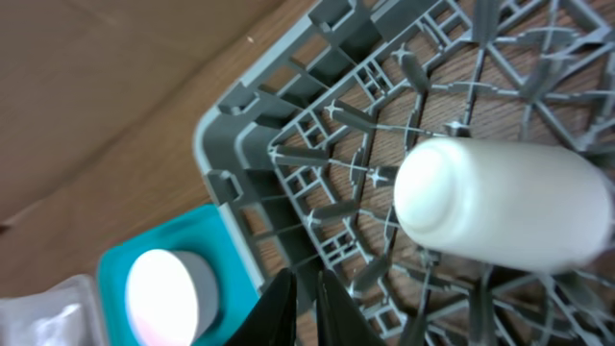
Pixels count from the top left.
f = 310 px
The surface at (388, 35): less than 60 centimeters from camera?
Yep
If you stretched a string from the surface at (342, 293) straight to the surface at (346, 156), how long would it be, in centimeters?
22.1
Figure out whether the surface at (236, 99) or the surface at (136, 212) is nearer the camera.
surface at (236, 99)
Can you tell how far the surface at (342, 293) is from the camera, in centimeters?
7.6
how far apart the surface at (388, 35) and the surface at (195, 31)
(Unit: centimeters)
20.6
